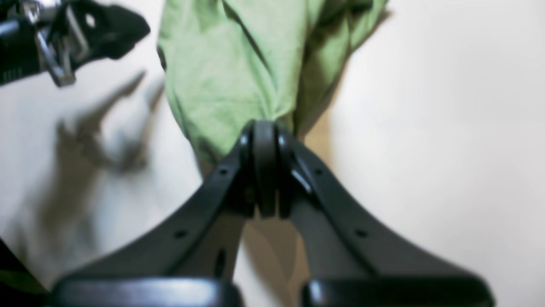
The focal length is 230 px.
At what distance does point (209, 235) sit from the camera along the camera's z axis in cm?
6.1

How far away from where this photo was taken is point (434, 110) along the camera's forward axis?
0.749 feet

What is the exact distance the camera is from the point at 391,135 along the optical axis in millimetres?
224

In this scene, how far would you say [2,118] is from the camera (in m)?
0.292

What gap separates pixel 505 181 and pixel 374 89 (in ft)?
0.454

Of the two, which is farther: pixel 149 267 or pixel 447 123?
pixel 447 123

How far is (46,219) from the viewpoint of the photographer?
0.776 ft

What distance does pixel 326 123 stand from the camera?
237mm

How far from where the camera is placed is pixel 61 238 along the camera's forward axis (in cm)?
22.8

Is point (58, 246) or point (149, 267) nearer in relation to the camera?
point (149, 267)

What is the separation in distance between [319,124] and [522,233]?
0.186 m

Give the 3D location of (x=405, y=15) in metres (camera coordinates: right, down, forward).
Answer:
(0.157, -0.164, 0.275)

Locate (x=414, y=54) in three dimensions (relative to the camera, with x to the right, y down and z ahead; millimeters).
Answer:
(154, -109, 254)

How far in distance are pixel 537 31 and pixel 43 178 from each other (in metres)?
0.566

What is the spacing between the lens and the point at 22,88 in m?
0.307

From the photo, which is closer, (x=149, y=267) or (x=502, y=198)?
(x=149, y=267)

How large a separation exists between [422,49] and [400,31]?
3.4 cm

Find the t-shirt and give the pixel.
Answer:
(230, 64)
